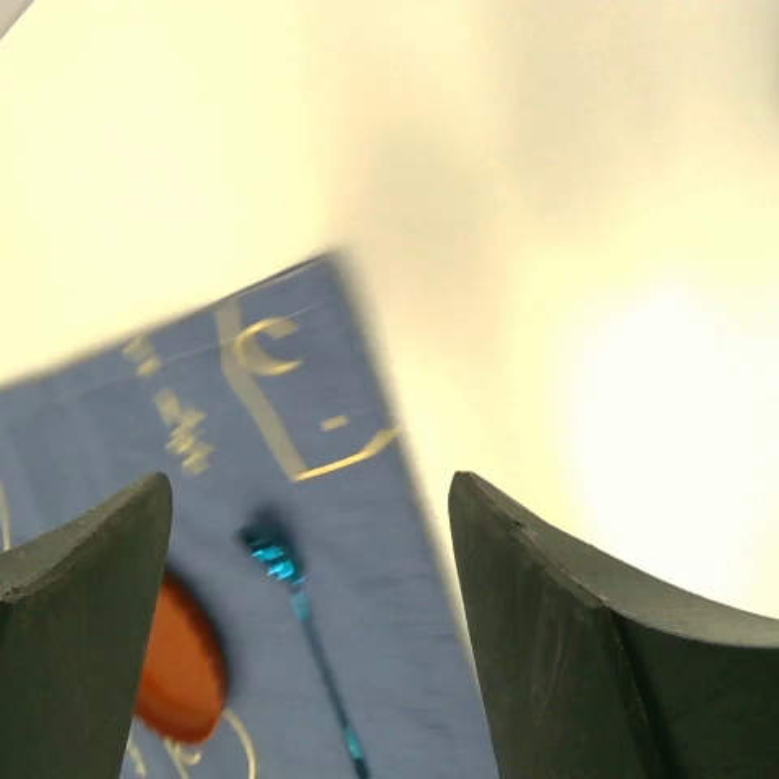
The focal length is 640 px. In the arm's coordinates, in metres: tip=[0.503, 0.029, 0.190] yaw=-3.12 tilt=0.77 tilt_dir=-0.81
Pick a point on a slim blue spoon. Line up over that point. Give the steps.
Slim blue spoon: at (268, 544)
Where the gripper would land: (517, 339)
Error right in the image ≈ -0.139 m
Error up in the image ≈ -0.152 m
Image right, in the arm's axes = (cos(yaw), sin(yaw)) = (cos(-3.12), sin(-3.12)) = (-1.000, -0.022)
Image up, in the arm's axes = (-sin(yaw), cos(yaw)) = (0.022, -1.000)
Move = error right × image right + error up × image up = -0.139 × (-1.000, -0.022) + (-0.152) × (0.022, -1.000) = (0.136, 0.155) m
New position = tip + move = (0.503, 0.029) + (0.136, 0.155) = (0.639, 0.184) m
Distance to move = √(0.136² + 0.155²) = 0.206 m
Lined up before moving (within 0.02 m)? 0.206 ≥ 0.02, so no
